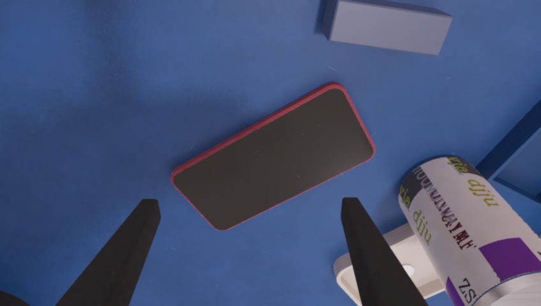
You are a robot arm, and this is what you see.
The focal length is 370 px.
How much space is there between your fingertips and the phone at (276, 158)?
11.1 cm.
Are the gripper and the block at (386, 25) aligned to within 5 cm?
No.
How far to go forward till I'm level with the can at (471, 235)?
3.6 cm.
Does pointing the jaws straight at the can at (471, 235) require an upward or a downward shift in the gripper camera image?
Down.
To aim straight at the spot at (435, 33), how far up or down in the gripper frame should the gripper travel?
Up by 6.1 cm.
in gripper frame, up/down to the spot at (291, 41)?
Up by 5.1 cm.
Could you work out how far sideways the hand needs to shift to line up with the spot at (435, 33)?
Right by 10.6 cm.
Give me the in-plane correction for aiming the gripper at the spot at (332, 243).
Right by 6.7 cm / down by 13.5 cm.
